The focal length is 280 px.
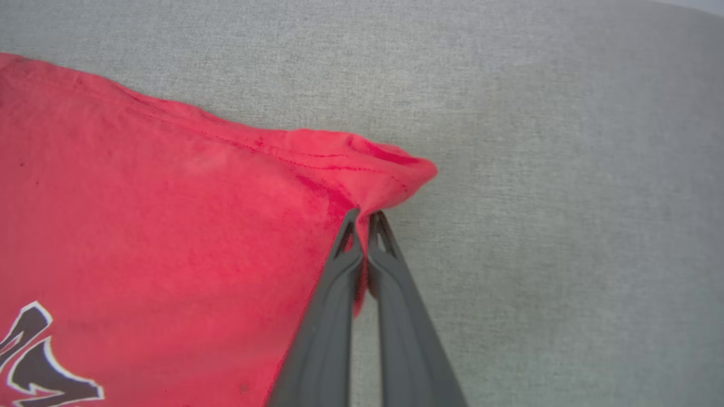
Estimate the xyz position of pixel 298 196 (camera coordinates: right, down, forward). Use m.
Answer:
(-0.038, -0.003, 0.167)

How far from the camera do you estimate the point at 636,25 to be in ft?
0.683

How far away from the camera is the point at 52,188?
0.170 metres

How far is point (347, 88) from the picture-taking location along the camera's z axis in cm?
18.8

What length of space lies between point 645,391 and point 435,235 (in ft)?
0.588

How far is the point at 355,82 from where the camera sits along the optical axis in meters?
0.190

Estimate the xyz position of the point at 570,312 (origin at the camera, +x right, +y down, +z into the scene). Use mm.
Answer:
(134, 71, 171)

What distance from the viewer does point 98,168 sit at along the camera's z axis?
0.565ft

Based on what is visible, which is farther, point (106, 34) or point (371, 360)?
point (106, 34)

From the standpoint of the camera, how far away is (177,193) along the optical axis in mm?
170

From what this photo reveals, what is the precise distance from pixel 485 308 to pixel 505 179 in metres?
0.084

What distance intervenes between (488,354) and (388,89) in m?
0.182

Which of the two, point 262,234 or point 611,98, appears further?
point 611,98

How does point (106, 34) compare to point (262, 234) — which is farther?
point (106, 34)

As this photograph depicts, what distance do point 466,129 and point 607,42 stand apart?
0.489ft

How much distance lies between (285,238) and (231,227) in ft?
0.111

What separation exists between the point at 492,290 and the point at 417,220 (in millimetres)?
64

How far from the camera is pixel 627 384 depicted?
16.9cm

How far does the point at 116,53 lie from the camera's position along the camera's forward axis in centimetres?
19.3

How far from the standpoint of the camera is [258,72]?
190mm

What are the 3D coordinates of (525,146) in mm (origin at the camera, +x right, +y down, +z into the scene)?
(111, -38, 185)
